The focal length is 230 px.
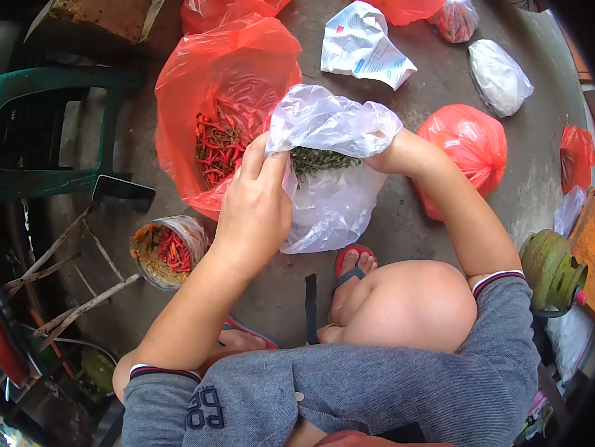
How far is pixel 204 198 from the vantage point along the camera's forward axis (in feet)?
0.92

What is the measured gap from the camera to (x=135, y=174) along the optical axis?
1.593ft

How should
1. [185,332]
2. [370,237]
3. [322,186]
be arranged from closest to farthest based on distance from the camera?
[185,332] < [322,186] < [370,237]

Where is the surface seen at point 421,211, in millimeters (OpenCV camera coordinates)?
(308, -30, 505)

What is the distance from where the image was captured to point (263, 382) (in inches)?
6.54

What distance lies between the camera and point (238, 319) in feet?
1.99

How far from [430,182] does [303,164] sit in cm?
24.5

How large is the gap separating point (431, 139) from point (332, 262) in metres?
0.35

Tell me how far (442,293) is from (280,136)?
21.8cm

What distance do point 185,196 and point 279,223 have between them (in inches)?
5.93

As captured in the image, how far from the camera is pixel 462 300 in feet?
0.57

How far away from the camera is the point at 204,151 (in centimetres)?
46.8

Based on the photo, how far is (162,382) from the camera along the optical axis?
167mm

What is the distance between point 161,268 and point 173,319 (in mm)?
259

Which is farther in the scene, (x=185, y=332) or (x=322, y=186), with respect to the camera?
(x=322, y=186)

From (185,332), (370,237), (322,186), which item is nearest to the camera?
(185,332)

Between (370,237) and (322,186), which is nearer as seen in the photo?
(322,186)

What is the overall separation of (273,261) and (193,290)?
1.156ft

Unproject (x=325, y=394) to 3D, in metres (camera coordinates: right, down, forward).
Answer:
(0.028, 0.142, 0.151)

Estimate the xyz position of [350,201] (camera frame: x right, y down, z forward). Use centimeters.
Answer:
(7.2, -2.9, 30.3)

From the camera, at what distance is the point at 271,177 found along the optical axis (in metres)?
0.20

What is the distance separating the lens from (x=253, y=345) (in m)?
0.54
